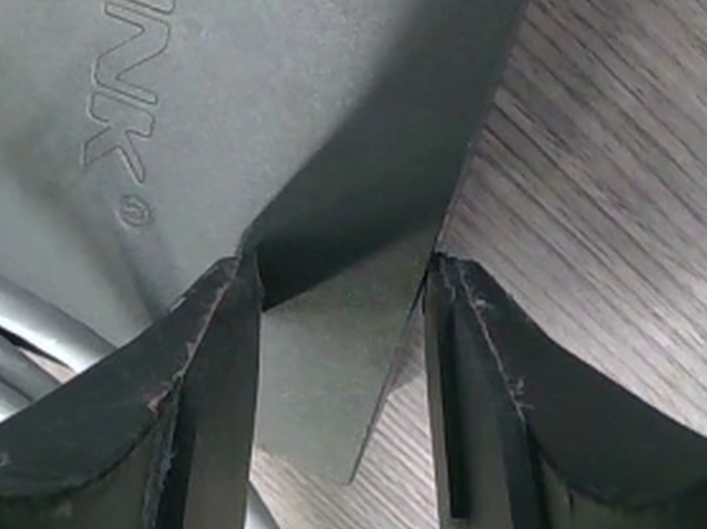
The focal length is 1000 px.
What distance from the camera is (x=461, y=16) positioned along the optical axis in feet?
0.402

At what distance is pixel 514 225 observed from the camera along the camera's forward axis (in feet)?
0.541

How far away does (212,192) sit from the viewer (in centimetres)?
14.8

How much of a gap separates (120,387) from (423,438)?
4.23 inches

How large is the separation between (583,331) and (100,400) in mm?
102

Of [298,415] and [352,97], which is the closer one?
[352,97]

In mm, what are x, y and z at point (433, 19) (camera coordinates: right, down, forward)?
(10, -31, 124)

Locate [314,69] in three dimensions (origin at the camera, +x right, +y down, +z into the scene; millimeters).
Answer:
(-5, -26, 132)

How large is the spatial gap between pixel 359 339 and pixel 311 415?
0.021m

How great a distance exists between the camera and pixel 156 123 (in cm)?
14.4

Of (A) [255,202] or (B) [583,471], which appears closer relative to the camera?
(B) [583,471]

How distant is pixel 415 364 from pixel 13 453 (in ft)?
0.373

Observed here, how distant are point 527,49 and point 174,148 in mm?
55

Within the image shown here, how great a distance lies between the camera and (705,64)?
142 millimetres

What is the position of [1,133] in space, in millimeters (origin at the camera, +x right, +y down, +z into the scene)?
(-55, -20, 154)

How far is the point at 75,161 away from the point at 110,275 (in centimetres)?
2.1

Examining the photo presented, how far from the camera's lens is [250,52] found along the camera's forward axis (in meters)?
0.134

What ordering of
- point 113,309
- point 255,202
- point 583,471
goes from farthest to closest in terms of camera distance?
1. point 113,309
2. point 255,202
3. point 583,471

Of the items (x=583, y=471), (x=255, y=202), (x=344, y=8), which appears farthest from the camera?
(x=255, y=202)

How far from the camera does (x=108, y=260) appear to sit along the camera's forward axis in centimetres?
16.2

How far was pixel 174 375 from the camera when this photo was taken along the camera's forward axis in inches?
3.82

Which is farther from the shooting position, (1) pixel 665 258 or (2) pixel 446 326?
(1) pixel 665 258

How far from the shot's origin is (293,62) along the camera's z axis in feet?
0.435
